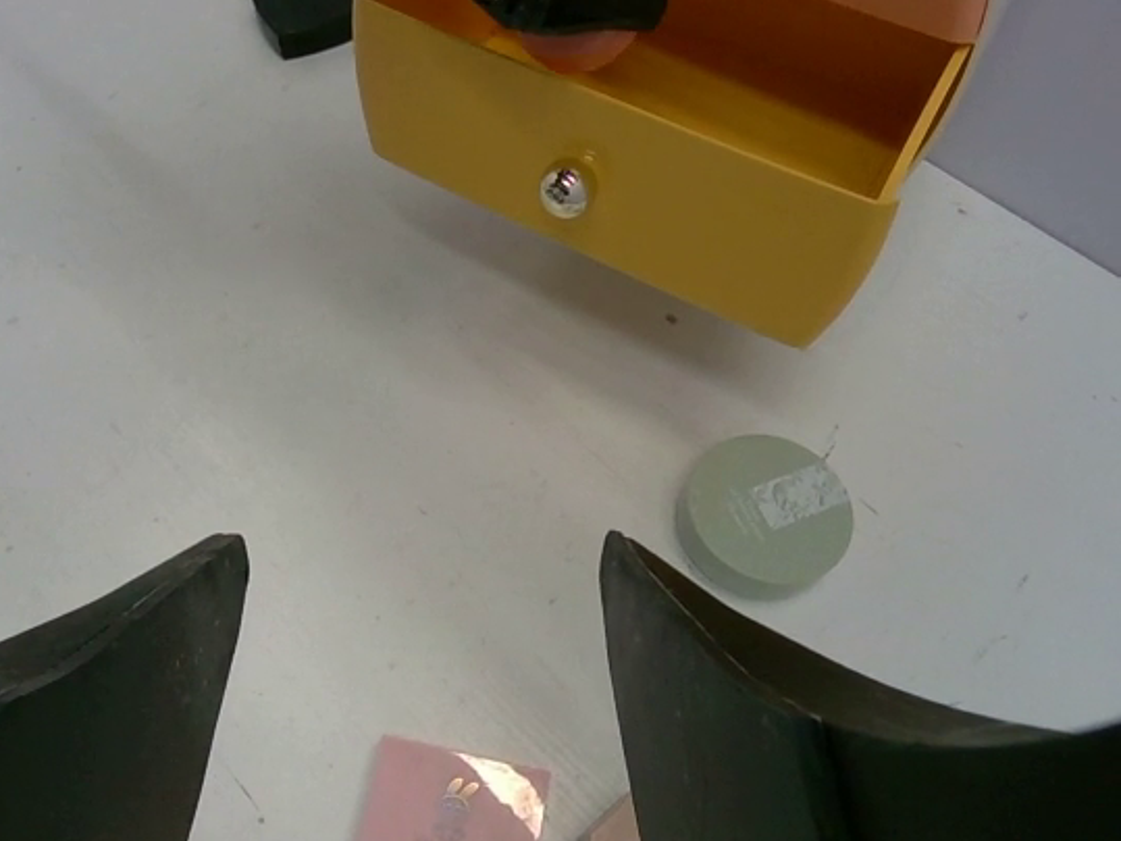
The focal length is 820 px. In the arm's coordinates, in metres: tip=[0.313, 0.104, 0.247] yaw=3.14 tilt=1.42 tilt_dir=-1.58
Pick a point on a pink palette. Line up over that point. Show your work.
Pink palette: pixel (450, 819)
Spot straight below the gripper: (437, 777)
Gap right in the picture ≈ 0.005 m
Gap up in the picture ≈ -0.016 m
Picture right, in the arm's axes = (cos(yaw), sin(yaw)) = (cos(3.14), sin(3.14)) = (-1.000, 0.002)
Picture up, in the arm's axes = (-sin(yaw), cos(yaw)) = (-0.002, -1.000)
Move = gap right × picture right + gap up × picture up = 0.005 × (-1.000, 0.002) + (-0.016) × (-0.002, -1.000) = (-0.005, 0.016) m
Target = tip + move = (0.313, 0.104) + (-0.005, 0.016) = (0.308, 0.120) m
Distance to move = √((-0.005)² + 0.016²) = 0.017 m
Lined up to begin with (within 0.02 m)? 0.017 < 0.02, so yes
